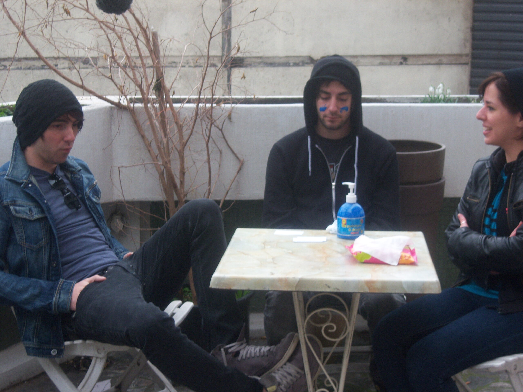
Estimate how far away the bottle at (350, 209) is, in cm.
327.1
